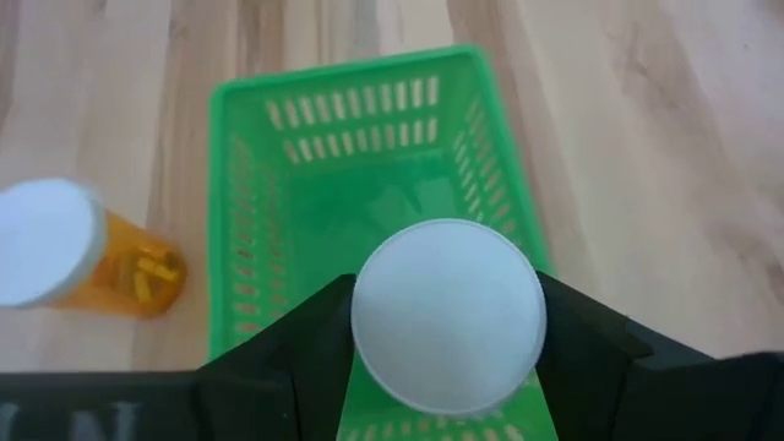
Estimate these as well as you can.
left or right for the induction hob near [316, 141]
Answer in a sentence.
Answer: I can't find the induction hob in this picture.
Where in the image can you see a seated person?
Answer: I don't see any seated person in this image.
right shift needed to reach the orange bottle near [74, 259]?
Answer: No.
